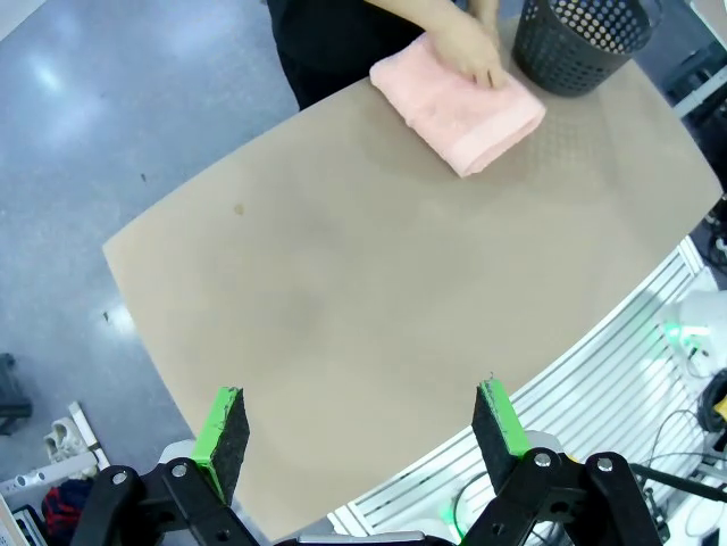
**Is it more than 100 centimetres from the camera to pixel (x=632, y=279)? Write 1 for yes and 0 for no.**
0

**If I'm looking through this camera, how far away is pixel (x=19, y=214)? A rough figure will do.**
157 centimetres

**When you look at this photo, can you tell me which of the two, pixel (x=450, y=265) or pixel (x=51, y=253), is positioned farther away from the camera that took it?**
pixel (x=51, y=253)

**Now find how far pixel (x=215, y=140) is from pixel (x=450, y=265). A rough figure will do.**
138 centimetres

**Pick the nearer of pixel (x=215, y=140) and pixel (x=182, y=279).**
pixel (x=182, y=279)

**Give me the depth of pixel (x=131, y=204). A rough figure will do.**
159 centimetres

